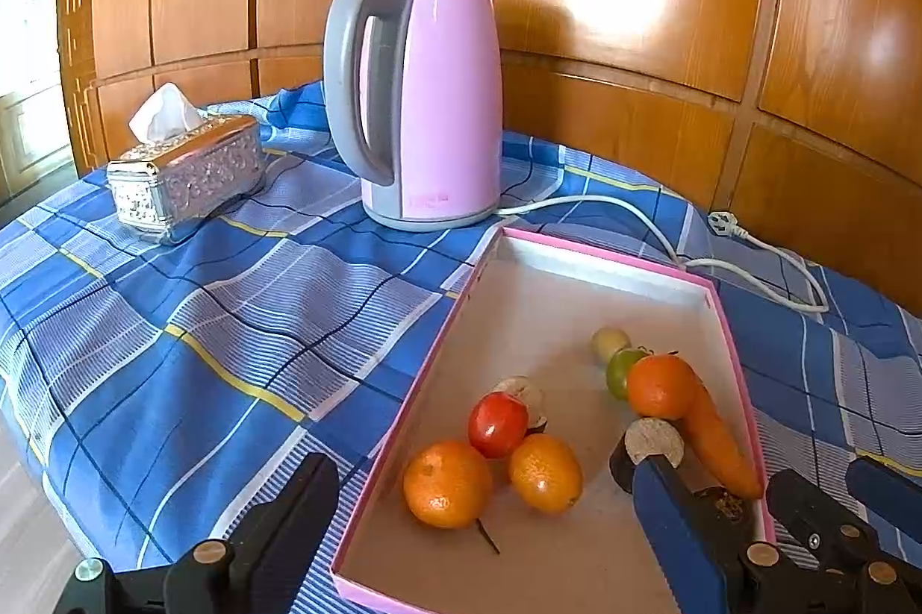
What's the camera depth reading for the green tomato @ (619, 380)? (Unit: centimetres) 25.8 cm
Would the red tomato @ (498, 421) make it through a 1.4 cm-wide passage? No
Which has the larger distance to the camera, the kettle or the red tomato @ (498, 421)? The kettle
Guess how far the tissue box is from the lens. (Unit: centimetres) 36.5 cm
